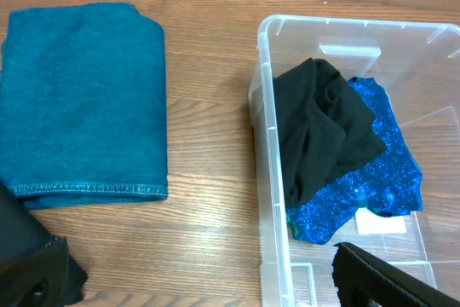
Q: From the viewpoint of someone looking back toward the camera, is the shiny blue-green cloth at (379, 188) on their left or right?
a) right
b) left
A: b
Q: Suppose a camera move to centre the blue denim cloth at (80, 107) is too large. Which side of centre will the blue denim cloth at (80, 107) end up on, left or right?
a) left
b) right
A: b
